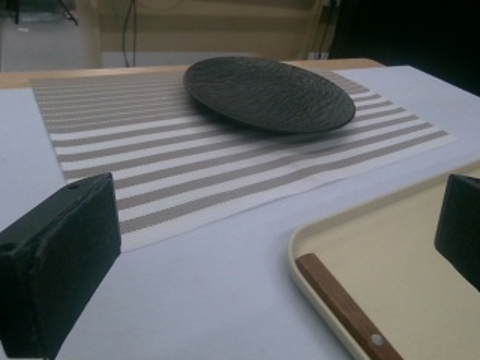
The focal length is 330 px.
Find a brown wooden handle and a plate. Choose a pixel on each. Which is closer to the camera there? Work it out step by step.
Brown wooden handle: pixel (341, 306), depth ≈ 18.3 cm
Plate: pixel (270, 93), depth ≈ 41.8 cm
Compare the depths: 18.3 < 41.8
Closer to the camera: brown wooden handle
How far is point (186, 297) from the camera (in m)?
0.186
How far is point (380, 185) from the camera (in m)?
0.313
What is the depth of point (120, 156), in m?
0.277
